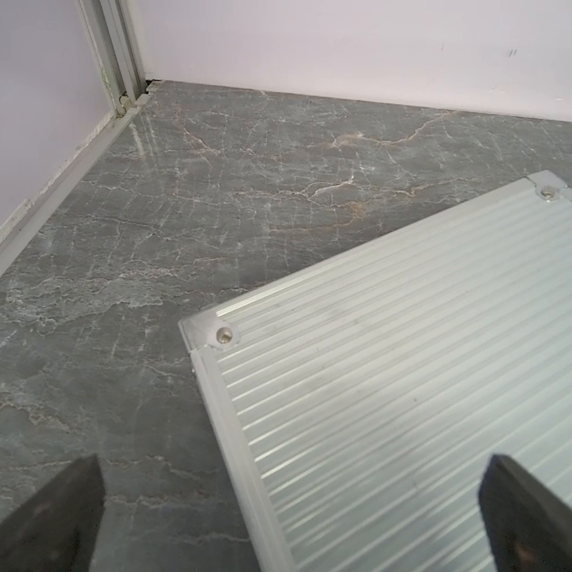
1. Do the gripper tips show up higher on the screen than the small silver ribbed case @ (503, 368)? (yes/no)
No
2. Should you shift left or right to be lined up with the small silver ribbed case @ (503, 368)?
right
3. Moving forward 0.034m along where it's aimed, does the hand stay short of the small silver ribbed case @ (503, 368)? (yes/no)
Yes
